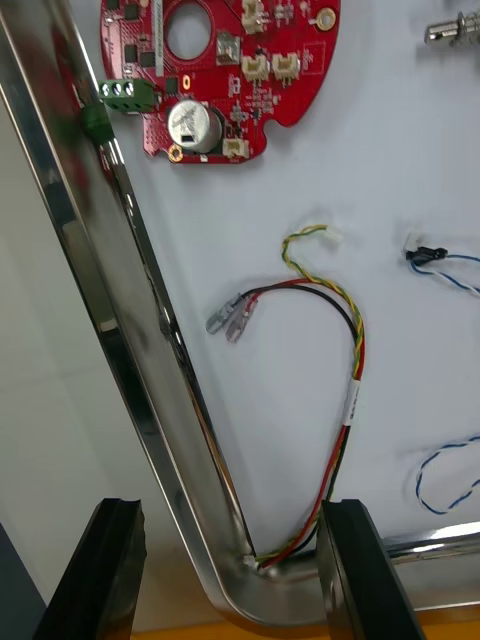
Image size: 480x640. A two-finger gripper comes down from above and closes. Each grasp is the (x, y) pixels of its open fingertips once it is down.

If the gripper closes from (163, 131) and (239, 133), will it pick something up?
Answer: Yes

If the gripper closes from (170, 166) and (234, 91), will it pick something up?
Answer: Yes

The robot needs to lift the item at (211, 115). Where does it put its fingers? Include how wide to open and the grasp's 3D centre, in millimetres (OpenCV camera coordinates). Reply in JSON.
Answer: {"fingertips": [[184, 179], [219, 75]], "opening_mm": 38, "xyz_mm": [-12, -71, 147]}

